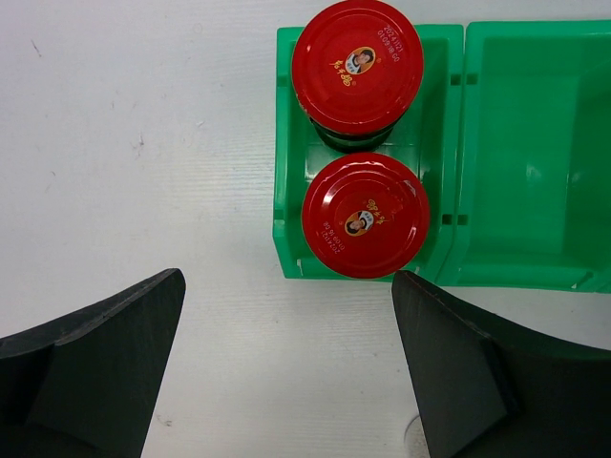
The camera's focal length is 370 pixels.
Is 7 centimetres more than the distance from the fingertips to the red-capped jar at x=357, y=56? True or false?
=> False
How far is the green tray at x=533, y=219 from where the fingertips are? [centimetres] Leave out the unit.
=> 25.6
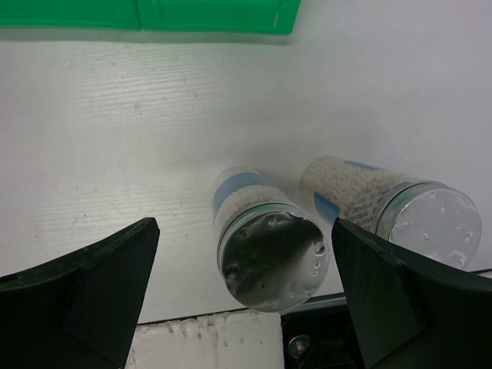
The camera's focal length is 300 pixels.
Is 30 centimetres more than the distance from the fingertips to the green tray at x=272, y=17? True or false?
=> True
